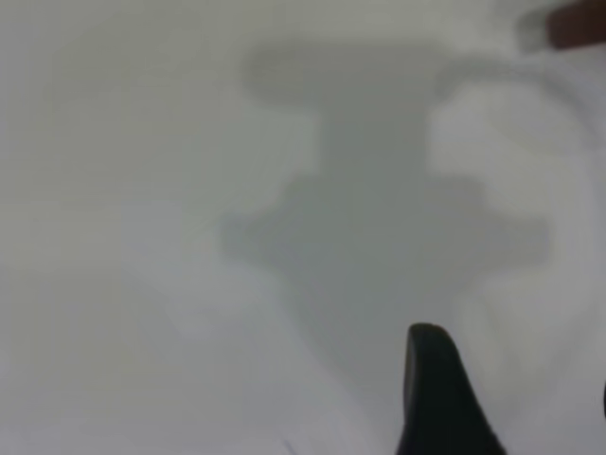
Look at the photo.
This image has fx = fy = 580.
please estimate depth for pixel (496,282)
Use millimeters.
Roughly 292 millimeters

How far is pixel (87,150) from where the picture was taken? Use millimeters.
Roughly 299 millimeters

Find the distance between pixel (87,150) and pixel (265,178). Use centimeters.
Roughly 9.3 centimeters

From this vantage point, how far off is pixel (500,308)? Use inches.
Roughly 11.6 inches

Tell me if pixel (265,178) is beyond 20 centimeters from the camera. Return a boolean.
True

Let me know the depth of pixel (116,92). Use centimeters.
Roughly 29.0 centimeters

